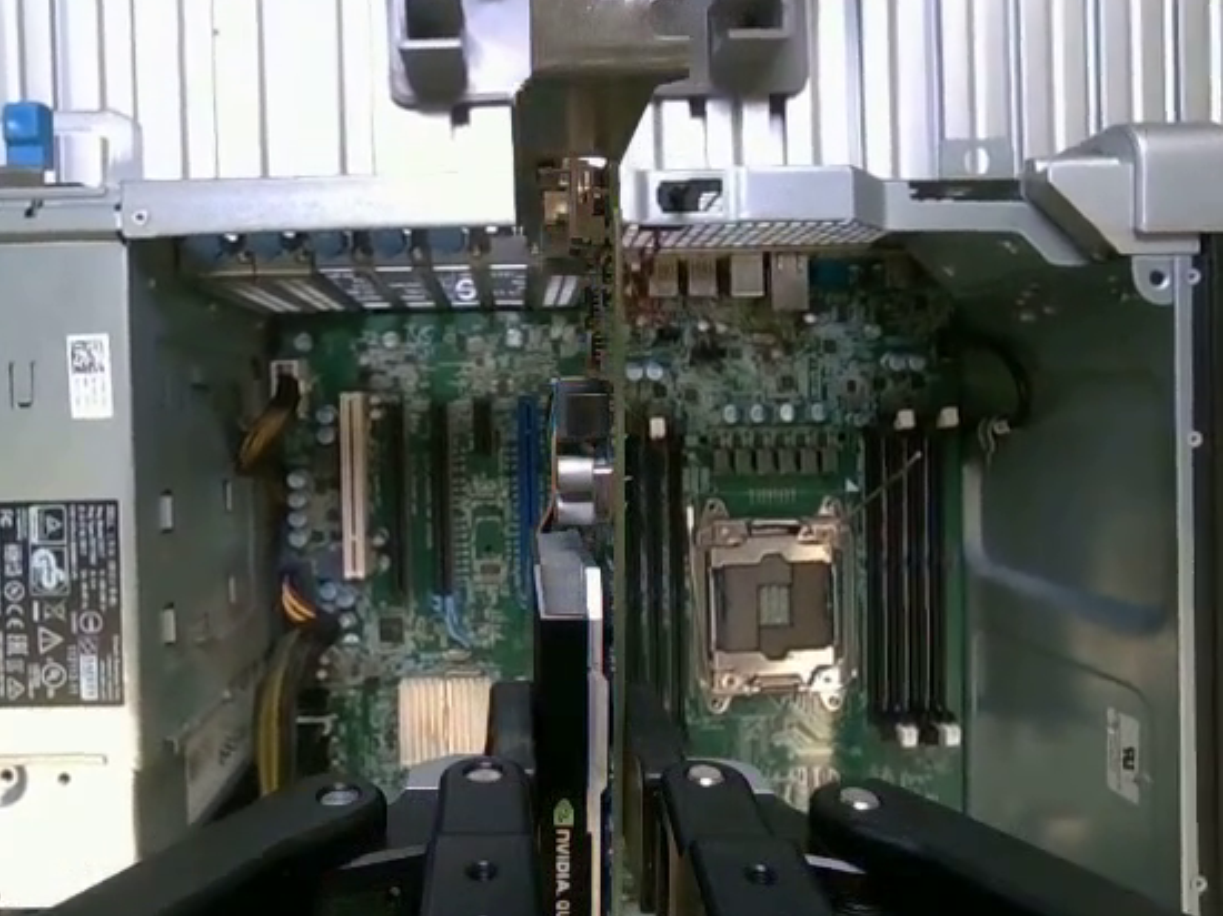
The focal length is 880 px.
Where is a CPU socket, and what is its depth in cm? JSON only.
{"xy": [770, 576], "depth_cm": 41.4}
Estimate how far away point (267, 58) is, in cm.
43.2
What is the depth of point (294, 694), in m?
0.34
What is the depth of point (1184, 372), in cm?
26.7
